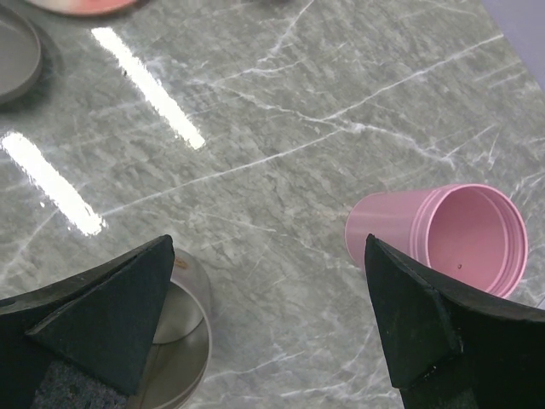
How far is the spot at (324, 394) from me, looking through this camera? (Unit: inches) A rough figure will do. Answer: 16 inches.
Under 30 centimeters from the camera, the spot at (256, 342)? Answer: No.
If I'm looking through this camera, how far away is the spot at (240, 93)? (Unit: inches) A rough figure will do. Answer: 16 inches.
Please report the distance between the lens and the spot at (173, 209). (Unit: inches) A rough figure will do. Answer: 15 inches.
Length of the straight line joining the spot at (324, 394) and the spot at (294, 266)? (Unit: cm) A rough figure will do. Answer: 16 centimeters.
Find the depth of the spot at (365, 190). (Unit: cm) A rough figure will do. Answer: 43 centimeters.
